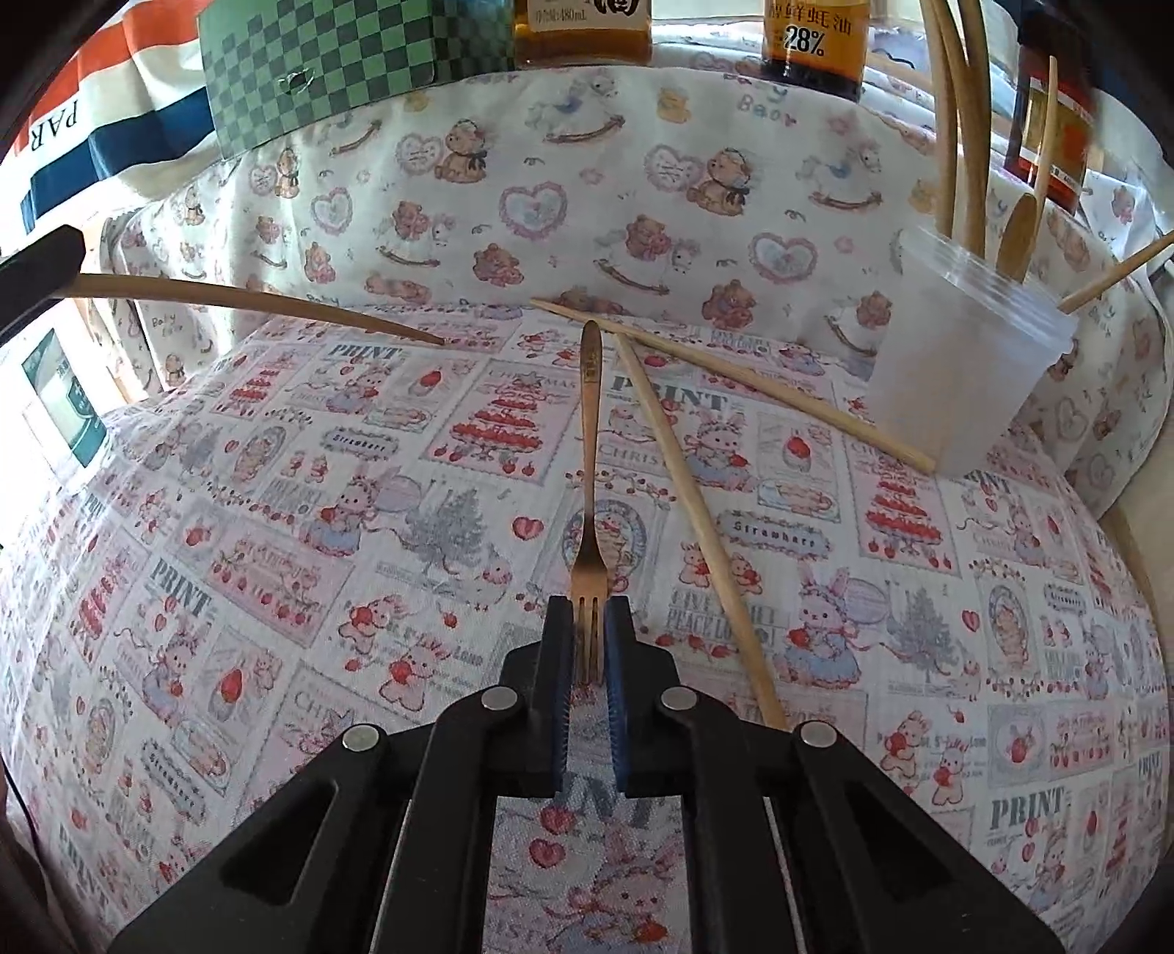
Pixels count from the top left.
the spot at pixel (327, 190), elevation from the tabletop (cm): 9.4
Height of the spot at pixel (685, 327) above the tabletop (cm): 0.0
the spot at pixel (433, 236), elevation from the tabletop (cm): 5.3
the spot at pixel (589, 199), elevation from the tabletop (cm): 7.2
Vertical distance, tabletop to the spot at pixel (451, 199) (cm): 7.4
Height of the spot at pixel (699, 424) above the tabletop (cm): 0.0
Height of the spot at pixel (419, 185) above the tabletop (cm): 8.5
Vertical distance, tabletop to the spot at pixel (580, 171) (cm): 8.7
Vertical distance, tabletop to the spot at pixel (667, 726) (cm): 4.3
